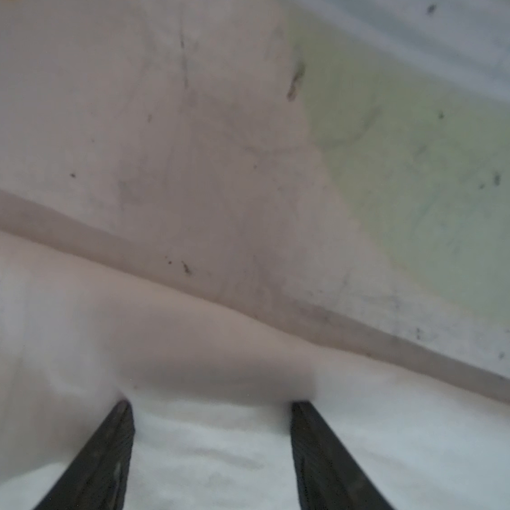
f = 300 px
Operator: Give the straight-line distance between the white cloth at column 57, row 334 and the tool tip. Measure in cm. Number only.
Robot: 5.2
